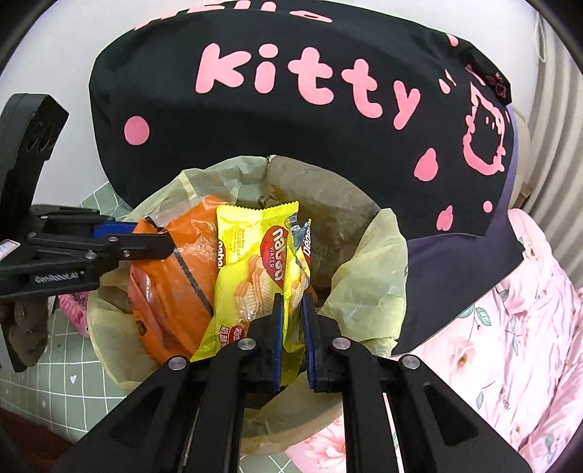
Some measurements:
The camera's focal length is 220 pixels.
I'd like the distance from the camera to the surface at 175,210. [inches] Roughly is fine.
It's roughly 7 in from the lens.
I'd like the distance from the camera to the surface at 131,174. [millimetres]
211 mm or so.
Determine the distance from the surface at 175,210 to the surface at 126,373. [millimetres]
139 mm or so.
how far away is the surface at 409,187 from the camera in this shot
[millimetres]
333 mm from the camera.
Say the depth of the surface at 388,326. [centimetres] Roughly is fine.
Somewhere near 9 cm.
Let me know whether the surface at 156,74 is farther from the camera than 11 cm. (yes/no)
yes
